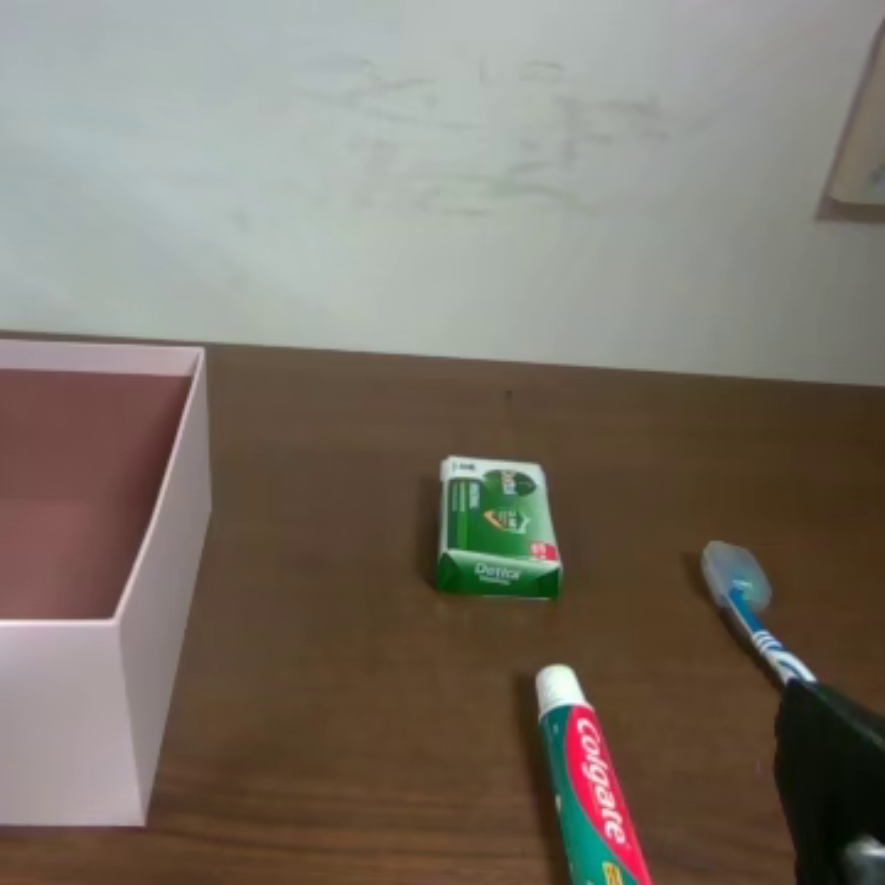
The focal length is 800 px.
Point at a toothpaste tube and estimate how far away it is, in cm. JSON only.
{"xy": [593, 812], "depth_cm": 25.8}
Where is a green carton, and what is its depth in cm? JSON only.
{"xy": [495, 519], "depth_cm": 38.6}
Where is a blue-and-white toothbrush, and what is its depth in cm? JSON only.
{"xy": [736, 578], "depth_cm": 38.1}
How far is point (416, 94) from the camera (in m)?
0.541
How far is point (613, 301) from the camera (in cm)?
60.9
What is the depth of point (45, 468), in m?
0.410
